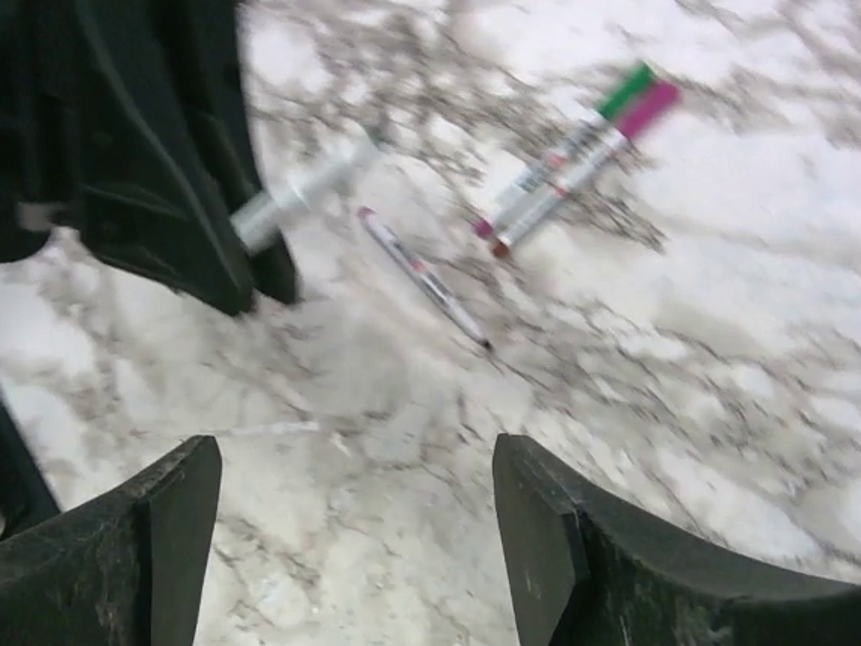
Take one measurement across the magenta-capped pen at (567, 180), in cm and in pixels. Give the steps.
Actual size ≈ 13.9 cm
Opposite edges: (493, 248), (672, 86)
Size in the image = sqrt((672 - 493)^2 + (248 - 86)^2) = 241 px
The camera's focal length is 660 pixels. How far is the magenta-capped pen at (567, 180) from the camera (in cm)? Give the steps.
Depth = focal length * actual size / size in the image = 660 * 13.9 / 241 = 38.1 cm
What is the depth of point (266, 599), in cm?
36.9
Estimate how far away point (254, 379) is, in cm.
42.5
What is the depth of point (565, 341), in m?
0.355
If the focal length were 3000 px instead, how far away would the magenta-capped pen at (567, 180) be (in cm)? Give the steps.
Depth = focal length * actual size / size in the image = 3000 * 13.9 / 241 = 173.0 cm
